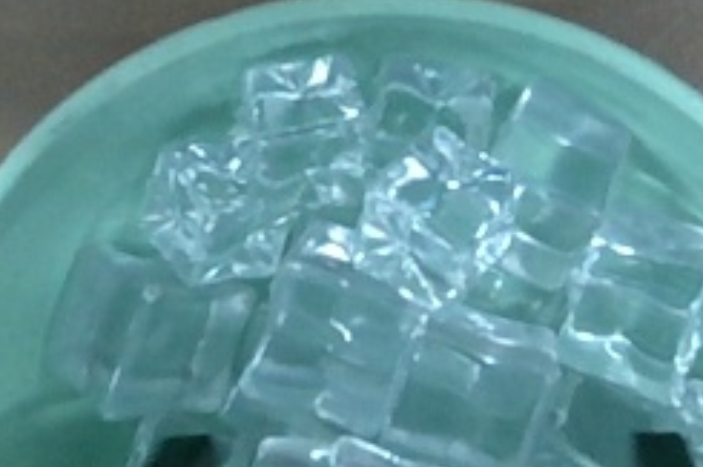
1. Is the width of the ice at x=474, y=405 small enough for fingers that open to 3.4 centimeters?
(a) Yes
(b) No
(a)
2. Which direction, right or left, would a robot push the green bowl at x=10, y=462 to get it to the ice?
(a) right
(b) left
(a)
